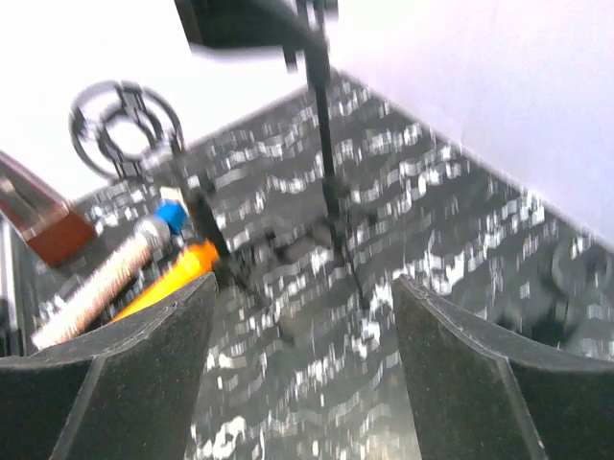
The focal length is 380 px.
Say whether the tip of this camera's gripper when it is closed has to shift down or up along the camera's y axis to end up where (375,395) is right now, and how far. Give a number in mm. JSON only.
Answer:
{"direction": "down", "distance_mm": 160}

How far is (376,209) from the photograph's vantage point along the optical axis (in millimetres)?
581

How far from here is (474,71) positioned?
21.38 inches

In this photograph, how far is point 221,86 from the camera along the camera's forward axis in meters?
0.776

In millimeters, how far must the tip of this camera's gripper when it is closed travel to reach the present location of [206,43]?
172

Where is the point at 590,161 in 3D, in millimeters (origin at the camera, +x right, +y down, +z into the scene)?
(348, -89, 458)

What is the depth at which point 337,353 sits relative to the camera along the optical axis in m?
0.453

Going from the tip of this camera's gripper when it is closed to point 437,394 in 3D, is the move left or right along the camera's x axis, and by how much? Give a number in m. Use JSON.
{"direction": "right", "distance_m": 0.036}

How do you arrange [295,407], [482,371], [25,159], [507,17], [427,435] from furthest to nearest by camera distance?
1. [25,159]
2. [507,17]
3. [295,407]
4. [427,435]
5. [482,371]

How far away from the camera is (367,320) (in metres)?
0.472

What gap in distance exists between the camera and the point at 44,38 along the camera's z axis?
0.579 meters

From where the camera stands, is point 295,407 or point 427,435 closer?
point 427,435

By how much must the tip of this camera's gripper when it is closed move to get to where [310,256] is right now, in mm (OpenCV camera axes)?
(6, 13, 396)

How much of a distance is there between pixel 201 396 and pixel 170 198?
12.56 inches

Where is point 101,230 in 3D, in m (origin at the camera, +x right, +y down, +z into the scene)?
(-0.358, -0.006, 0.649)

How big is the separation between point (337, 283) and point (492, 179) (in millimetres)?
298

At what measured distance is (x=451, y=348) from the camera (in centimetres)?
8.9

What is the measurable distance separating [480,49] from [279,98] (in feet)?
1.394

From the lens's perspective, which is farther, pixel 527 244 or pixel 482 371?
pixel 527 244

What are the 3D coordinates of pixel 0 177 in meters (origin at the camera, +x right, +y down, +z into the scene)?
(-0.437, -0.080, 0.529)

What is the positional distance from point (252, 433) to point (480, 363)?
0.400 meters

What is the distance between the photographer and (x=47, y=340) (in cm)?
48.7

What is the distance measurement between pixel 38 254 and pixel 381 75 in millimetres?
686

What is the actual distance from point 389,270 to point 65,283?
1.640 feet

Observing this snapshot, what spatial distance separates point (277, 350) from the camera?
1.531 ft

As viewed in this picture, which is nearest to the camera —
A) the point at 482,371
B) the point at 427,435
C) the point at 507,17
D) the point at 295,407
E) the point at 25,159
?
the point at 482,371

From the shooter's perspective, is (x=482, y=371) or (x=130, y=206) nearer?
(x=482, y=371)
